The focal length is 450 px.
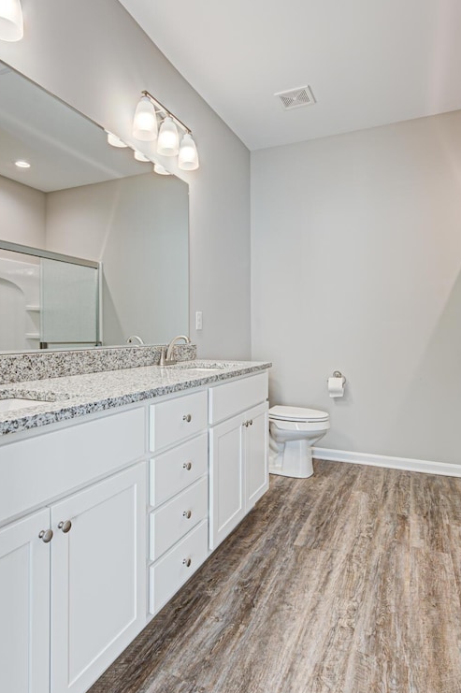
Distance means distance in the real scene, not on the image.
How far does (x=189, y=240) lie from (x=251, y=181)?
4.20ft

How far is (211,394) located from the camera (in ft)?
5.81

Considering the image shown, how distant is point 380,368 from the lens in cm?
323

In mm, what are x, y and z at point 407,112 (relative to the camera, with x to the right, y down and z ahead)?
(1181, -1569, 2993)

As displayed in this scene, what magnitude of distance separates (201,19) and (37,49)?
3.07 feet

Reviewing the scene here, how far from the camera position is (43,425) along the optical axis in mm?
975

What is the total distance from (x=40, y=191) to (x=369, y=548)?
2.06m

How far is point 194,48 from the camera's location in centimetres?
230

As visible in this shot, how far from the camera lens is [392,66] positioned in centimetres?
250

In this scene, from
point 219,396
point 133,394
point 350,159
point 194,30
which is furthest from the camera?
point 350,159

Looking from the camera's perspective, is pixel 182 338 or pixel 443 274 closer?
pixel 182 338

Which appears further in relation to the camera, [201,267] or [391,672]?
[201,267]

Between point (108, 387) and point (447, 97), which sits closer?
point (108, 387)

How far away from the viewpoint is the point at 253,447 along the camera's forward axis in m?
2.24

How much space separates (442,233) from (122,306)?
2224 millimetres

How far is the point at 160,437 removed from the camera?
4.66ft

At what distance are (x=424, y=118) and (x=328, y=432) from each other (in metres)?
2.30

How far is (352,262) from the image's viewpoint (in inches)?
129

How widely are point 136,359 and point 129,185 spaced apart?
0.83 meters

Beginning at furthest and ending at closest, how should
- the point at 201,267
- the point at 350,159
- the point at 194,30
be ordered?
the point at 350,159 → the point at 201,267 → the point at 194,30

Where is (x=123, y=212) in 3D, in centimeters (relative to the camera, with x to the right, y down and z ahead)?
(-50, -63, 205)

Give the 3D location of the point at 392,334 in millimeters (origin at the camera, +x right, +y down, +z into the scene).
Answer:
(1129, -90, 3185)

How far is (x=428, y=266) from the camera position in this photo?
3066 mm
